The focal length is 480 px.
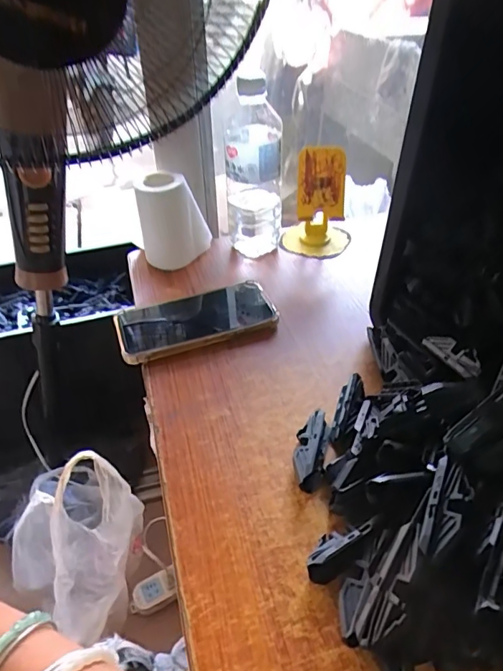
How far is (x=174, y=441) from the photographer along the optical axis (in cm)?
40.9

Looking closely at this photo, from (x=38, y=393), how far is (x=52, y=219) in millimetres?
505

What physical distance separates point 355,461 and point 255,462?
0.085 metres

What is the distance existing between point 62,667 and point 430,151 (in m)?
0.432

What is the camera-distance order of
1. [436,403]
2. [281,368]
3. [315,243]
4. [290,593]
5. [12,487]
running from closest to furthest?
[290,593]
[436,403]
[281,368]
[315,243]
[12,487]

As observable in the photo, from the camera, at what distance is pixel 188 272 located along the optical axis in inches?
24.97

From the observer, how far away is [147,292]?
22.96 inches

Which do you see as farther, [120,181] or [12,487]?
[120,181]

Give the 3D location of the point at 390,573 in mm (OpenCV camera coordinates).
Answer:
(81, 139, 280)

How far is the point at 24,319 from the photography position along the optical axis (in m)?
1.122

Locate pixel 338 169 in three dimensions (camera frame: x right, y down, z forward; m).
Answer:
(0.111, -0.211, 0.608)

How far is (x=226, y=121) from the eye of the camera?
57.5cm

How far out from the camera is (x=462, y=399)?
0.348 meters

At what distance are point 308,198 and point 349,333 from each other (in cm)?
19.5

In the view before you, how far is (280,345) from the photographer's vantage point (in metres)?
0.518

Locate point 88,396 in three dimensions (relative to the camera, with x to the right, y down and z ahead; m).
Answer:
(-0.353, 0.133, 1.036)

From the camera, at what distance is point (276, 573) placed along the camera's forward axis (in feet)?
1.065

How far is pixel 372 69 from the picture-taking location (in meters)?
0.692

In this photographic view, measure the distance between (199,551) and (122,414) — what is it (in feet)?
2.607

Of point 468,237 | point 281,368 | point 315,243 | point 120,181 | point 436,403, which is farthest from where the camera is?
point 120,181

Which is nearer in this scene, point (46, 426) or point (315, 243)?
point (315, 243)

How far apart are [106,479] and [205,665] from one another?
410mm

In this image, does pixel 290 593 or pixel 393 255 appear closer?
pixel 290 593
